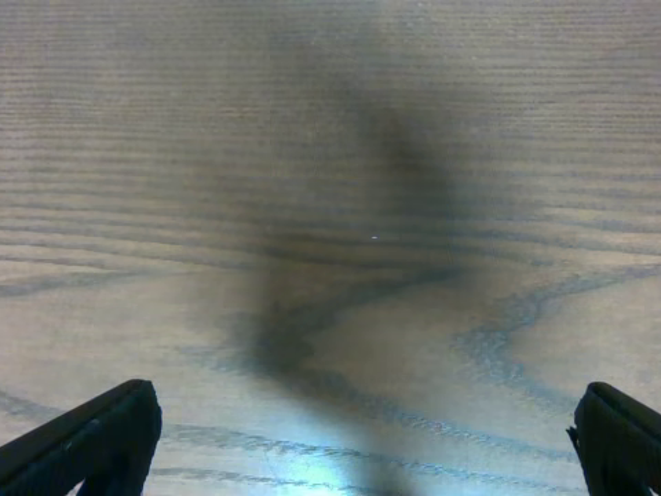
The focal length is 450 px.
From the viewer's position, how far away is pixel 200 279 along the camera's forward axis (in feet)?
0.697

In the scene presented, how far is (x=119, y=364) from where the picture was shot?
0.688 ft

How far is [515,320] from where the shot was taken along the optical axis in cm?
19.1

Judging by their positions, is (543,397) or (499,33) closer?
(543,397)

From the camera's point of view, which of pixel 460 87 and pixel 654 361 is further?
pixel 460 87

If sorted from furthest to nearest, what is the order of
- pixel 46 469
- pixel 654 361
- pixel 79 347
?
pixel 79 347, pixel 654 361, pixel 46 469

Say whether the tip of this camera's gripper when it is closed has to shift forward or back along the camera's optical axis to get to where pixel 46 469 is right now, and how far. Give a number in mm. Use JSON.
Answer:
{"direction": "back", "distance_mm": 25}

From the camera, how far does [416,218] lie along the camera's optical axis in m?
0.205

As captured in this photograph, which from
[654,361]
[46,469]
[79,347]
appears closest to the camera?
[46,469]

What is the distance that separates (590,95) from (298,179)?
0.146 meters

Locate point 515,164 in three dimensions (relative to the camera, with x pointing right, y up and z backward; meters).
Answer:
(0.087, 0.039, -0.203)

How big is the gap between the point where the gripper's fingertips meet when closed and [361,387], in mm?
103

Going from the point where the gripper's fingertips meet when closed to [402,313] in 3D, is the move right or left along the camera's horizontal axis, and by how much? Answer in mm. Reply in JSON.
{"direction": "right", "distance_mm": 27}

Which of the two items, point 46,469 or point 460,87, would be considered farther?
point 460,87

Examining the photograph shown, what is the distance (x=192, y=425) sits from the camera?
201 millimetres

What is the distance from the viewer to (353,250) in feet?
0.675

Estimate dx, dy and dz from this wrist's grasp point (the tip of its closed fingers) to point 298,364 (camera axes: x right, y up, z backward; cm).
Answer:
(-2.0, -1.8, -10.5)

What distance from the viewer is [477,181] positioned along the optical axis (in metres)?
0.204

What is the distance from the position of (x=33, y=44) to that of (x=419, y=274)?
23.7cm

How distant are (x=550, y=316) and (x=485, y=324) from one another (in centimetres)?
2.9

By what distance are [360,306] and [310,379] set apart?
0.127 ft

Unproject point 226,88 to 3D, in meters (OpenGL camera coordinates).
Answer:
(-0.052, 0.080, -0.229)

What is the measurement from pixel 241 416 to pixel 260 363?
2.4 cm

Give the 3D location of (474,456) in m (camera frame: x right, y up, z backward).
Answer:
(0.061, -0.088, -0.183)

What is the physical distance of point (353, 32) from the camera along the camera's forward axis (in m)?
0.226

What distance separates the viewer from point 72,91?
0.787 feet
